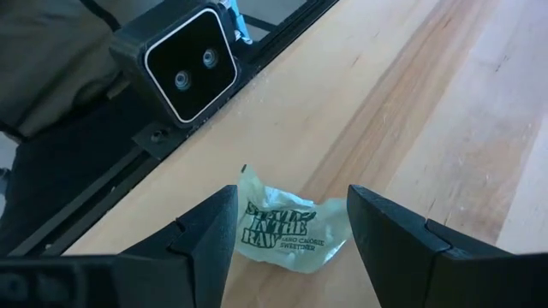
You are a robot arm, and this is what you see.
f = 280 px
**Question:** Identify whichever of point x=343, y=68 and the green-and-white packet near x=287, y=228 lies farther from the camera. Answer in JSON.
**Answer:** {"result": "point x=343, y=68"}

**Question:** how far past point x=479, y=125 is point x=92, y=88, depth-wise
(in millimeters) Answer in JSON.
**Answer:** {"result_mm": 256}

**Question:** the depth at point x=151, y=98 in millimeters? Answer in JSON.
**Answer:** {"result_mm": 126}

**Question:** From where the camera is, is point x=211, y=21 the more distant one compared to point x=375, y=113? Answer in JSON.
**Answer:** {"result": false}

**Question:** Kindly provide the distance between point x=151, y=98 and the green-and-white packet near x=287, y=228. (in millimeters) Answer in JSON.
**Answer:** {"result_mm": 83}

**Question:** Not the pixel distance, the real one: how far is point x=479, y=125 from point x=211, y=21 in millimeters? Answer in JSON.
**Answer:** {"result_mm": 137}

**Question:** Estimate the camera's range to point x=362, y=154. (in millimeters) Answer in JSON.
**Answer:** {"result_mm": 133}

